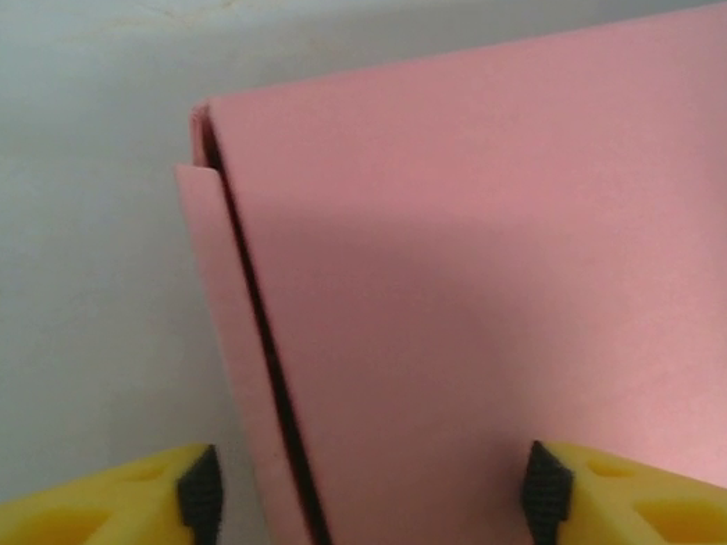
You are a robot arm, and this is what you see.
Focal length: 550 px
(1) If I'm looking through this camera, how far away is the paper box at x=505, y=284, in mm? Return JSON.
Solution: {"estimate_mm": 103}
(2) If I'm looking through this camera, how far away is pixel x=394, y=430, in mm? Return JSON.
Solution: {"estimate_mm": 96}
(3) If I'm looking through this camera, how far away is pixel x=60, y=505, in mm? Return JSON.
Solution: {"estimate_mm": 72}
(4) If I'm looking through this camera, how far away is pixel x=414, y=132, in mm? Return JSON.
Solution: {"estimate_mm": 103}
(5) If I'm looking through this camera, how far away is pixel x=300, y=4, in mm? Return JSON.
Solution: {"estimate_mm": 133}
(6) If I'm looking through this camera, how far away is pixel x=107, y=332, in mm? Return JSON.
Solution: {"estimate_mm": 118}
